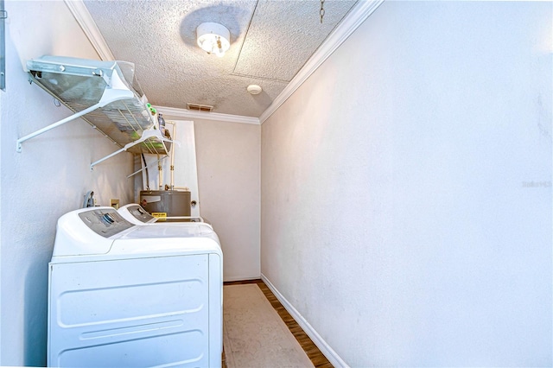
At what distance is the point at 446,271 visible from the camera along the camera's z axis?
3.30 feet

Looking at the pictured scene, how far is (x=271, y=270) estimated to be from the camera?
125 inches

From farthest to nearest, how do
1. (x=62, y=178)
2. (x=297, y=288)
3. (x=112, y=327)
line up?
(x=297, y=288) → (x=62, y=178) → (x=112, y=327)

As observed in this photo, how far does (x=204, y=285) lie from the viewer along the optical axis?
1200 millimetres

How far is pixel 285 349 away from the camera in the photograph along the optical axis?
196 cm

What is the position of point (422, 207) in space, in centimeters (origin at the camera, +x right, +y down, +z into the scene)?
(68, 11, 111)

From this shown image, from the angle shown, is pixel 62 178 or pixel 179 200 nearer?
pixel 62 178

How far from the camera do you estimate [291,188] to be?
2.56 meters

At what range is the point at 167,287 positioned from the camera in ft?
3.77

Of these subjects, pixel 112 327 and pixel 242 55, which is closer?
pixel 112 327

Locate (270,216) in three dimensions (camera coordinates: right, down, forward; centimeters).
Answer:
(-7, 43, 322)

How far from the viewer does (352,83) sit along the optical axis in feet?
5.29

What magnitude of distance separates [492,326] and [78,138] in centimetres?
225

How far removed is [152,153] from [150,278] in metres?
1.94

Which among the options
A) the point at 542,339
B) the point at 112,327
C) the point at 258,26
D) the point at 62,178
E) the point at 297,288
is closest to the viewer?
the point at 542,339

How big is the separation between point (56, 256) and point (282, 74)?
2.14 meters

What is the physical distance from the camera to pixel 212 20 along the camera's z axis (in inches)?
63.5

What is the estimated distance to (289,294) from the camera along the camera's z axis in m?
2.59

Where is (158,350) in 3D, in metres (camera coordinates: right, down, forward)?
(-0.55, 0.78, 1.13)

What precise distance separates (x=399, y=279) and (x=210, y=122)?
3.06 metres

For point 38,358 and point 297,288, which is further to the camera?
point 297,288

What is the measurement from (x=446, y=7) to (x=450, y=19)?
0.06 meters

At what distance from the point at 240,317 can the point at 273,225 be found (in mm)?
1104
